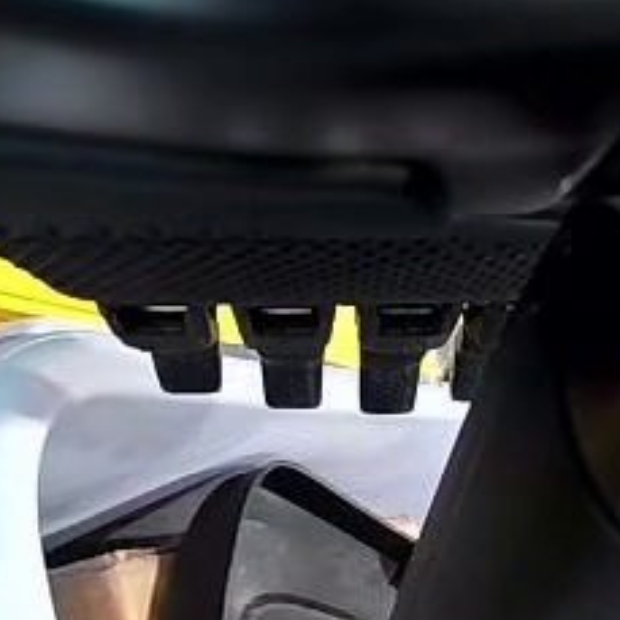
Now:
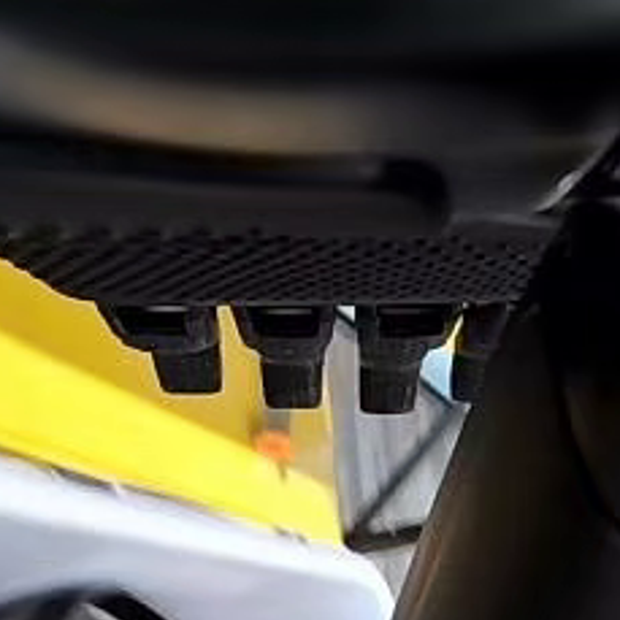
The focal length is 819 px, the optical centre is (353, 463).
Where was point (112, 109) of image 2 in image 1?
on the gripper
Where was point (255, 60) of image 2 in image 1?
on the gripper
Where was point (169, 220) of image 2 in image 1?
on the gripper
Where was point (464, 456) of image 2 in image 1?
on the gripper
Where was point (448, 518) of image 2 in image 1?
on the gripper
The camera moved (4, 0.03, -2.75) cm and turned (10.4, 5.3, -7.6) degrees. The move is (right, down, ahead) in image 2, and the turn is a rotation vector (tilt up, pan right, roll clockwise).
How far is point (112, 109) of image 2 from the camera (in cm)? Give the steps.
Same point in image 1: it moves with the camera, so can't triangulate
Depth by eye ≈ 5.4 cm
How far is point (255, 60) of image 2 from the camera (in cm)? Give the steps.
Same point in image 1: it moves with the camera, so can't triangulate
Depth by eye ≈ 5.1 cm
